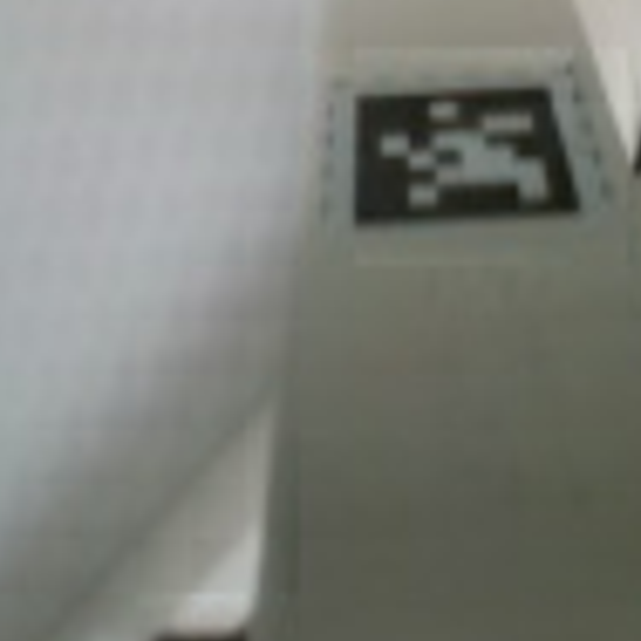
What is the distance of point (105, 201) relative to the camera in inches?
7.52

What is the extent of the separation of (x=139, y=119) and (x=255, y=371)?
3.3cm

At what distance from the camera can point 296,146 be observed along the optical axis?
18.9 cm

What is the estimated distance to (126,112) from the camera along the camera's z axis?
187 mm

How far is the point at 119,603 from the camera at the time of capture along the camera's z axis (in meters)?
0.203

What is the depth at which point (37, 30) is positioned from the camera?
184 millimetres

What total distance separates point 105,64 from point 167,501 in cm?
4.8

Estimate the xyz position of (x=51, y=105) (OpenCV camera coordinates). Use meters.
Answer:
(-0.046, -0.021, 0.187)

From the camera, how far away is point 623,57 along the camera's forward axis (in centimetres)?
15.6

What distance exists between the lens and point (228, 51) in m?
0.185

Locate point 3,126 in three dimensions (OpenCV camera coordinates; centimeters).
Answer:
(-5.4, -1.9, 18.8)

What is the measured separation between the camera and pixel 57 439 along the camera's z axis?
0.663 ft

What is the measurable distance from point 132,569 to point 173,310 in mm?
30

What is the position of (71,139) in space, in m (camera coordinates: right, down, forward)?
(-0.042, -0.018, 0.188)

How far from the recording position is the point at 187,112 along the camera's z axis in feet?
0.614
